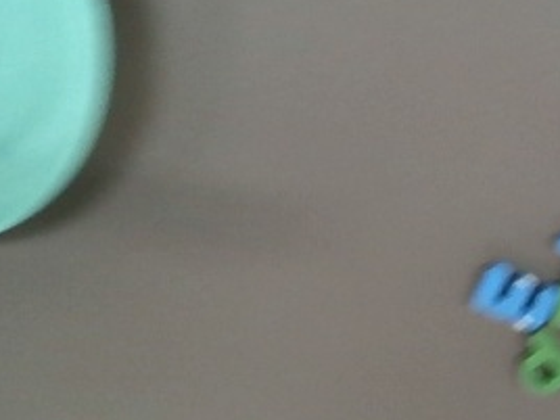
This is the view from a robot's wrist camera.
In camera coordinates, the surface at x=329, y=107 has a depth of 0.37 meters.
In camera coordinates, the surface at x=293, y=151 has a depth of 0.38 meters.
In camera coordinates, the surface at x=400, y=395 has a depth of 0.41 meters.
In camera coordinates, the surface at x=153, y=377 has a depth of 0.43 meters.
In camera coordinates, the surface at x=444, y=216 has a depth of 0.38 meters.
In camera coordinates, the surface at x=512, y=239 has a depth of 0.37 meters.
